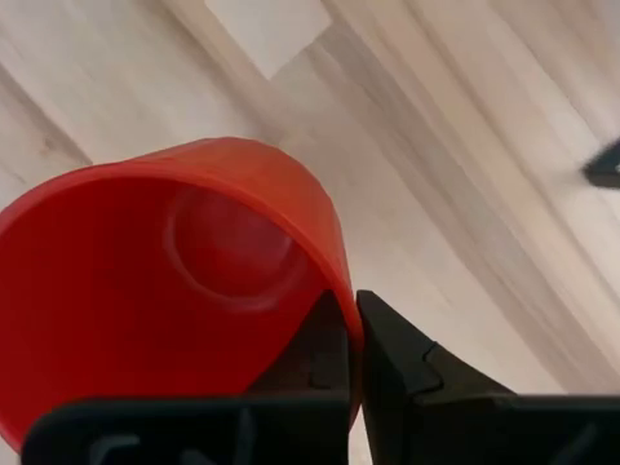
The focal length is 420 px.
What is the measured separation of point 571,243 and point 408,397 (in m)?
0.194

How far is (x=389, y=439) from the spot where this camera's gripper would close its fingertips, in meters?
0.040

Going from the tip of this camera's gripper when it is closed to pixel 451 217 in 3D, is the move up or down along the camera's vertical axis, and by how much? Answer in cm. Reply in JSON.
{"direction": "up", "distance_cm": 2.7}

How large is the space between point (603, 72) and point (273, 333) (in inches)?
7.79

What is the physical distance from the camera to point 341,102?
0.204m

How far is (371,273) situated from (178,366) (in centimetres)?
11.2

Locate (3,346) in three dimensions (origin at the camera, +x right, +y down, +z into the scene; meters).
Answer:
(-0.071, 0.027, 0.097)

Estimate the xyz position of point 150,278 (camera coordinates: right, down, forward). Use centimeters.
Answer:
(-5.7, 1.6, 15.1)

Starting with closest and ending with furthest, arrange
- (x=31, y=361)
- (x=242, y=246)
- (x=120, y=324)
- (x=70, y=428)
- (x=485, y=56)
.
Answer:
(x=70, y=428)
(x=31, y=361)
(x=120, y=324)
(x=242, y=246)
(x=485, y=56)

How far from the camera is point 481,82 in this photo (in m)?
0.200

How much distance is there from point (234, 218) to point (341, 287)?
0.289 ft

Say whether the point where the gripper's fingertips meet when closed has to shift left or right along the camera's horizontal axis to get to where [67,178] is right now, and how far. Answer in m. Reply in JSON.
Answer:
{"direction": "left", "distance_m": 0.059}

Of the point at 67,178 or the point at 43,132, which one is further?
the point at 43,132

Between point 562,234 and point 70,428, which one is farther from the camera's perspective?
point 562,234

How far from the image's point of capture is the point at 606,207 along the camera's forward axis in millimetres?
209

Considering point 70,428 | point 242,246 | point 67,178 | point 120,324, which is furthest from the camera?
point 242,246

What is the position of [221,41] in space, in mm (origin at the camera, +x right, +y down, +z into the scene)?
(-42, -91, 201)

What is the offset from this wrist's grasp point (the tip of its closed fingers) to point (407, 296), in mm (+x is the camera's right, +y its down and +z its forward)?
(39, 15, 111)

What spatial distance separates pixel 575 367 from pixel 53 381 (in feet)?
0.799

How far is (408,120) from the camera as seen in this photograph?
0.205 m

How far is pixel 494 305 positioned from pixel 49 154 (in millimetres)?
242

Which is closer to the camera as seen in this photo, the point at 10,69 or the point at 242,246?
the point at 242,246

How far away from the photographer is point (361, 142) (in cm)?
20.7

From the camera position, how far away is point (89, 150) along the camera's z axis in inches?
8.34

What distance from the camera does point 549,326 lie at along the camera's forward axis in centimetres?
22.0

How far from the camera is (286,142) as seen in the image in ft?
0.683

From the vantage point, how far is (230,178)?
8.2 cm
